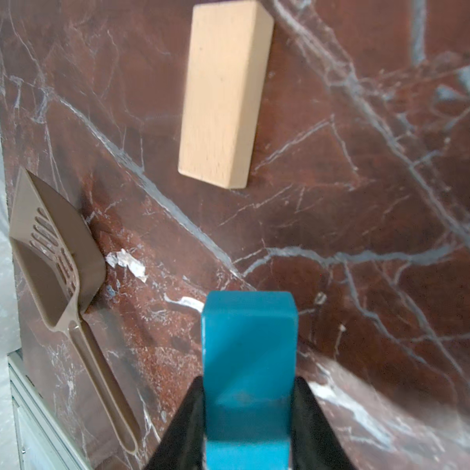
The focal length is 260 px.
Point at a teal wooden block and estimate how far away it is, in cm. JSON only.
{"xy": [249, 322], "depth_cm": 8.0}
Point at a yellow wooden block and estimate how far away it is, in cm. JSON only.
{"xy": [230, 30], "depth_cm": 9.3}
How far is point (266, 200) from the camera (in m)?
0.11
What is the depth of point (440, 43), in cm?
7.4
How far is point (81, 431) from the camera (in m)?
0.27
